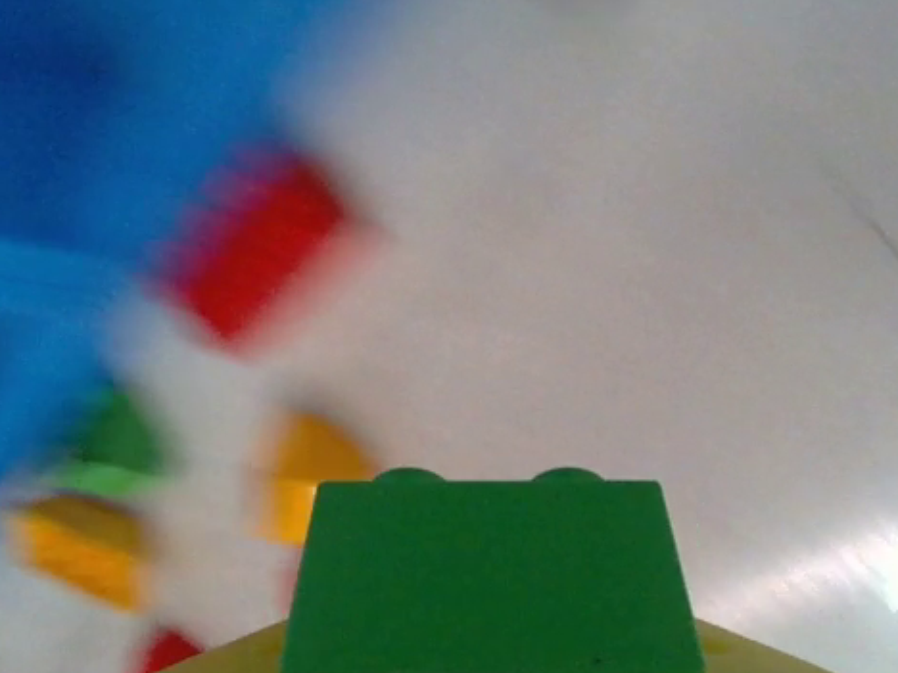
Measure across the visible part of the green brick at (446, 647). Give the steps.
Physical size ≈ 2.9 cm
Endpoints: (286, 647), (699, 647)
Apparent size = 699 - 286 = 413 px
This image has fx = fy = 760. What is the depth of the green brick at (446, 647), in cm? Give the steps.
Distance = focal length × physical size / apparent size = 760 × 2.9 / 413 = 5.3 cm
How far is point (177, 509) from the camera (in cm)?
30.7
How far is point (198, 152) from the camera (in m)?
0.17
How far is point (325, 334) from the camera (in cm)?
24.4
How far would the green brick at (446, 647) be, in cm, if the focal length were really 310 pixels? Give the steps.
Distance = focal length × physical size / apparent size = 310 × 2.9 / 413 = 2.2 cm
